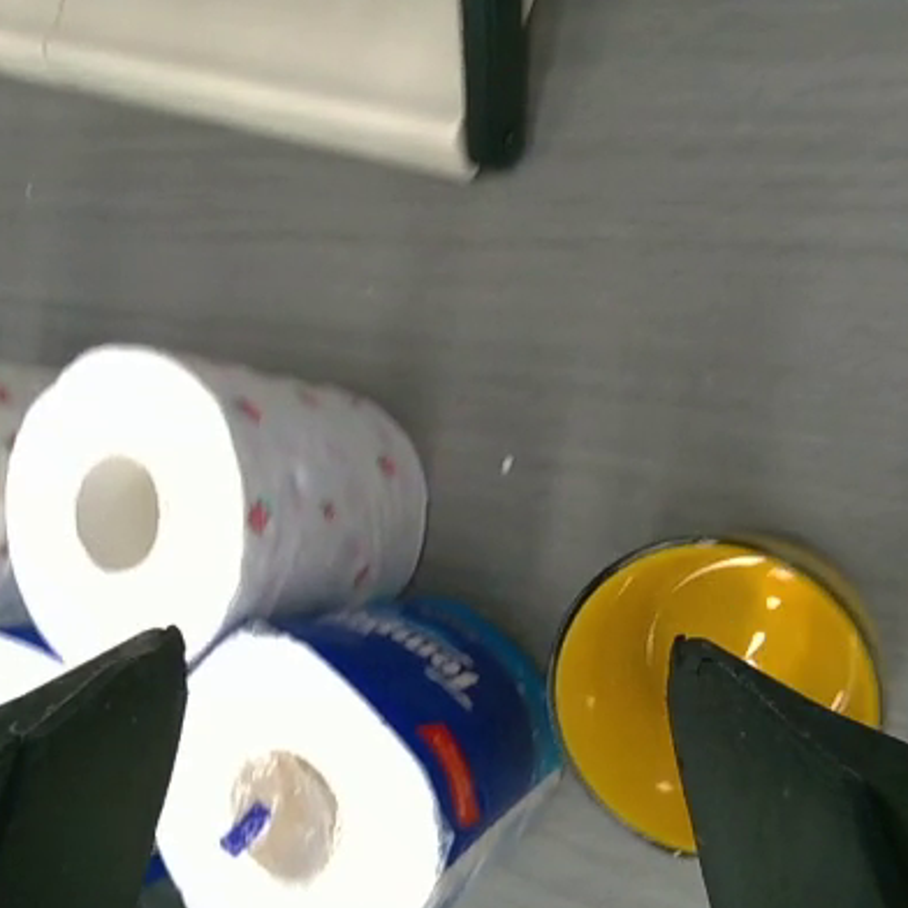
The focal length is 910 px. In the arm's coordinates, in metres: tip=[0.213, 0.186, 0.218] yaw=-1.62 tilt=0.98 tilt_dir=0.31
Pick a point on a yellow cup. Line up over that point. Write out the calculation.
Yellow cup: pixel (614, 647)
Going straight down, the gripper lands at: (678, 608)
Error right in the picture: about -0.011 m
Error up in the picture: about -0.012 m
Picture right, in the arm's axes = (cos(yaw), sin(yaw)) = (cos(-1.62), sin(-1.62)) = (-0.049, -0.999)
Picture up, in the arm's axes = (-sin(yaw), cos(yaw)) = (0.999, -0.049)
Move = error right * picture right + error up * picture up = -0.011 * (-0.049, -0.999) + (-0.012) * (0.999, -0.049) = (-0.011, 0.012) m
Target = tip + move = (0.213, 0.186) + (-0.011, 0.012) = (0.202, 0.198) m
Length of the move = sqrt((-0.011)^2 + 0.012^2) = 0.016 m
Lined up before the move (within 0.02 m)? 0.016 < 0.02, so yes
